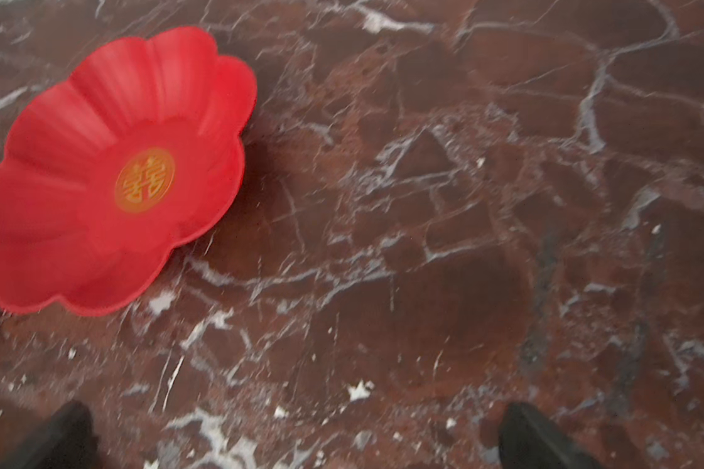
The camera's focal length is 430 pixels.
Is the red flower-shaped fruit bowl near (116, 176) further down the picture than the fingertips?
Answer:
No
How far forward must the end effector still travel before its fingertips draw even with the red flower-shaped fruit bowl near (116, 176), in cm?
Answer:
About 29.4 centimeters
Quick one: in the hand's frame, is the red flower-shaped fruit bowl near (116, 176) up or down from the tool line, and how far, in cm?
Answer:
Down: 9.0 centimeters
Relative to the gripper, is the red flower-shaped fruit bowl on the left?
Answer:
Yes
